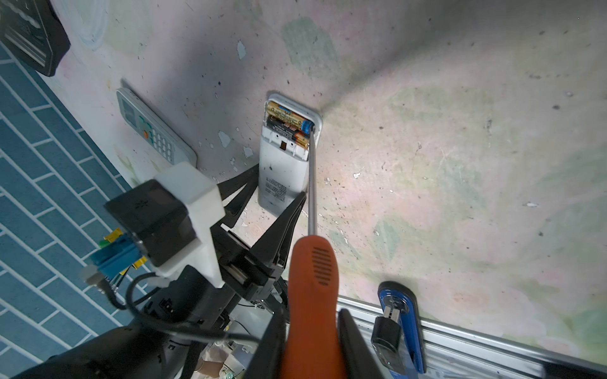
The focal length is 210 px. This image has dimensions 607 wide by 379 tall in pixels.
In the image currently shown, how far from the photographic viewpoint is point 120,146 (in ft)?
1.451

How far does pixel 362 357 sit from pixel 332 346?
0.034 feet

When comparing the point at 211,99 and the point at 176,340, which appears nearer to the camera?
the point at 176,340

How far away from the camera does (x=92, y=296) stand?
546mm

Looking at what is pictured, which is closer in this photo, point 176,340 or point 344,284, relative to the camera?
point 176,340

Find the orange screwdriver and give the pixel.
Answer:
[313,269]

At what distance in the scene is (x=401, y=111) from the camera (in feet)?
0.469

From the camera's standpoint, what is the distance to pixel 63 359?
0.109 metres

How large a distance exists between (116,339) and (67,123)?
663 millimetres

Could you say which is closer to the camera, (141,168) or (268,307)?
(268,307)

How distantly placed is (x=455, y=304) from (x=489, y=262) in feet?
0.217

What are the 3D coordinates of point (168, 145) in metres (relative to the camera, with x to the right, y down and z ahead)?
(-0.195, -0.070, 0.297)

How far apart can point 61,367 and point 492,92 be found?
25.6 centimetres

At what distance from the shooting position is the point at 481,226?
0.158 meters

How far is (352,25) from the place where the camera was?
5.15 inches

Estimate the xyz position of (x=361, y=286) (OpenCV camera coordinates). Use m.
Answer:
(0.068, 0.107, 0.279)

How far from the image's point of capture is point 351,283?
0.287 m

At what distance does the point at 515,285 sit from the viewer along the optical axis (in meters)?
0.170
